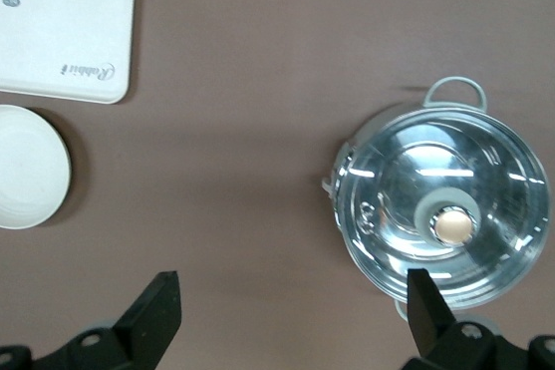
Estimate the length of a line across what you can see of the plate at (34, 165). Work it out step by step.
True span ≈ 17.8 cm
Opposite edges: (34, 113), (34, 224)
Apparent span = 224 - 113 = 111 px
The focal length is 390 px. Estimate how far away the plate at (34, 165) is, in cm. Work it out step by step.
Depth = focal length · true span / apparent span = 390 · 17.8 / 111 = 62.5 cm
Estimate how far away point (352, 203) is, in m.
0.465
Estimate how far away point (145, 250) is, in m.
0.622
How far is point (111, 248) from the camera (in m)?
0.627
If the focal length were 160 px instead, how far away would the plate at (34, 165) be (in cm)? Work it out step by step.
Depth = focal length · true span / apparent span = 160 · 17.8 / 111 = 25.7 cm
